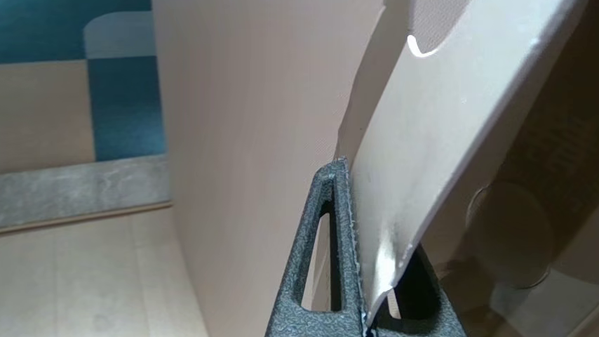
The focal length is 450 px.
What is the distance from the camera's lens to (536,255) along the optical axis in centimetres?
13.9

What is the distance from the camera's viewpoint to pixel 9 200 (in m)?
1.273

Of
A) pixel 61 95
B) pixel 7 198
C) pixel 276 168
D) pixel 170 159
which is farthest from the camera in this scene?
pixel 61 95

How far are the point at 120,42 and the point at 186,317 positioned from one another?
55.49 inches

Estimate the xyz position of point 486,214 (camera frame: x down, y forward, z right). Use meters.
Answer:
(0.016, 0.155, 0.064)

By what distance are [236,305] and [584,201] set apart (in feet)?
1.949

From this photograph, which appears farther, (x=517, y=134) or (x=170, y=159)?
(x=170, y=159)

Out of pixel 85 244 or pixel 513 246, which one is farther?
pixel 85 244

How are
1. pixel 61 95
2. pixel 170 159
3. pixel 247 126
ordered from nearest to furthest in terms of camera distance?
1. pixel 247 126
2. pixel 170 159
3. pixel 61 95

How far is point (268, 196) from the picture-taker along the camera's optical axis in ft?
1.374

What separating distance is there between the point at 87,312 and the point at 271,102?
3.046 feet

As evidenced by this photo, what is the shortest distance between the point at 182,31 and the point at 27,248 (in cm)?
85.3

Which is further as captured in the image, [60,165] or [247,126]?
[60,165]

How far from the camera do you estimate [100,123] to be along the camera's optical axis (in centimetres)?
158.9

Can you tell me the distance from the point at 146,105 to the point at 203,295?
0.933 metres

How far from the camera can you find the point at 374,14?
217 mm

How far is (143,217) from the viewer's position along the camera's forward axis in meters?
1.296

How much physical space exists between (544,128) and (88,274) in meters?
1.207

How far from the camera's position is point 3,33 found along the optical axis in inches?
77.36

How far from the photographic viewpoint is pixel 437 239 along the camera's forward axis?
18.0 cm

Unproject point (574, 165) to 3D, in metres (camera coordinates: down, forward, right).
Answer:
(-0.001, 0.124, 0.076)

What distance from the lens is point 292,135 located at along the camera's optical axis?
0.341m

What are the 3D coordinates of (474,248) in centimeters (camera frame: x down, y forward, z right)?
(2.9, 16.3, 6.4)
